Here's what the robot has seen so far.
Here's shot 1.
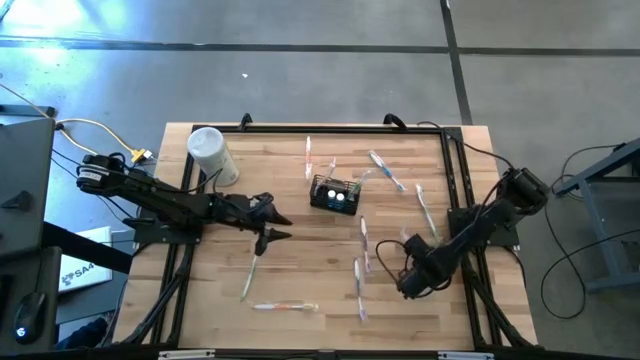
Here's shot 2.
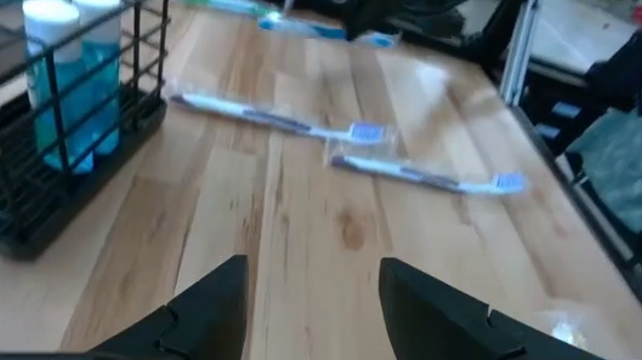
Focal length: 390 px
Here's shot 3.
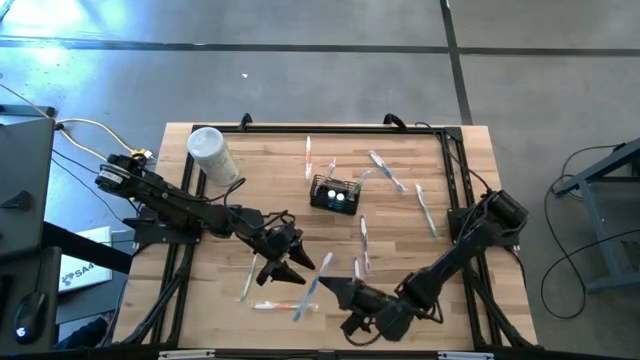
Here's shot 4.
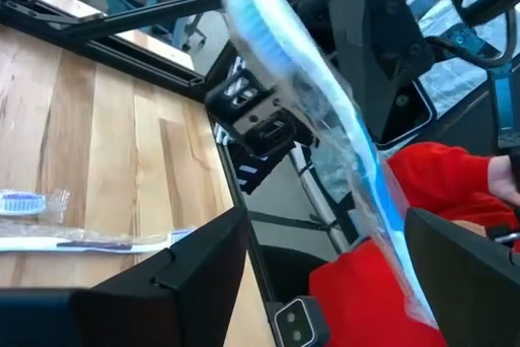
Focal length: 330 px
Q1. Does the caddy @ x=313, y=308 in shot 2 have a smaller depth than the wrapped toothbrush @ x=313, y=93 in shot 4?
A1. no

